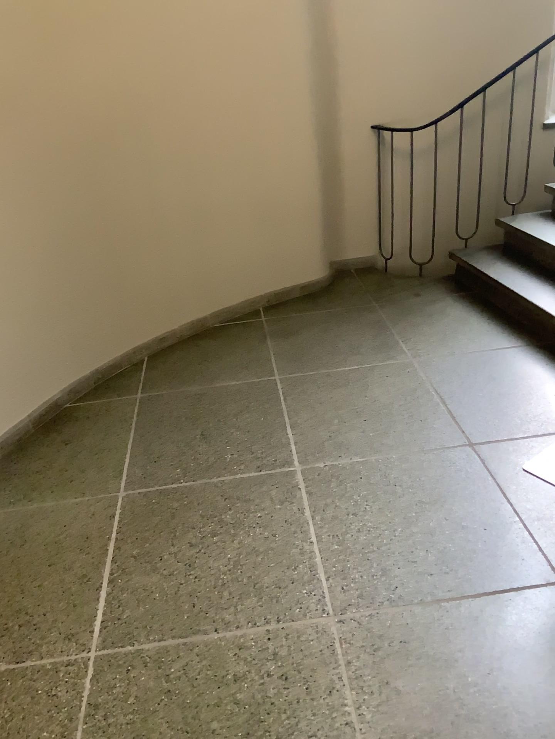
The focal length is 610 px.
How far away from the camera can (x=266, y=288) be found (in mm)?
3811

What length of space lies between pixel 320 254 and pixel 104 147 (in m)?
1.65

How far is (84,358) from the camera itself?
3021 millimetres

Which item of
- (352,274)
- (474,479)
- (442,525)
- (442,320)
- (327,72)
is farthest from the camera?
(352,274)

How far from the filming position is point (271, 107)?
11.1ft

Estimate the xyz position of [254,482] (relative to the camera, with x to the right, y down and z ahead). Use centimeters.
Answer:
(-8, 45, 231)

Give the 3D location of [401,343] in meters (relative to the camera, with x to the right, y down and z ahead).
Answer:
(0.65, -0.09, 3.20)

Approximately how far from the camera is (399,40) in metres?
3.65

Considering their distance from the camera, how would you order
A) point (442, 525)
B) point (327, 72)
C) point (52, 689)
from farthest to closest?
point (327, 72), point (442, 525), point (52, 689)

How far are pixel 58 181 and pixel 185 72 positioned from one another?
89 cm

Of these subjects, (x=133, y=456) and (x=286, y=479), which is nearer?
(x=286, y=479)

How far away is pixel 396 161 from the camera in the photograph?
3982mm

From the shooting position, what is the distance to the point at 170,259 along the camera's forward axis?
3.33 metres

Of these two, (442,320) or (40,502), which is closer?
(40,502)

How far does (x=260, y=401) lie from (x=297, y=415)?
22 centimetres

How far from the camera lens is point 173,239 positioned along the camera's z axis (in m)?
3.30

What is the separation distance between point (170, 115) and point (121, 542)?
209cm

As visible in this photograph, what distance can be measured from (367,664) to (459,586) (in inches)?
14.9

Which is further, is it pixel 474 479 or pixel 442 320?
pixel 442 320

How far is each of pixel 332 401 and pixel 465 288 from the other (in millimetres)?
1514

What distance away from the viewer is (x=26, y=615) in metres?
1.84

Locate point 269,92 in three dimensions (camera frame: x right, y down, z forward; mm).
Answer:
(-40, -1470, 3346)

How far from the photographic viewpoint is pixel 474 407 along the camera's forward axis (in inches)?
103
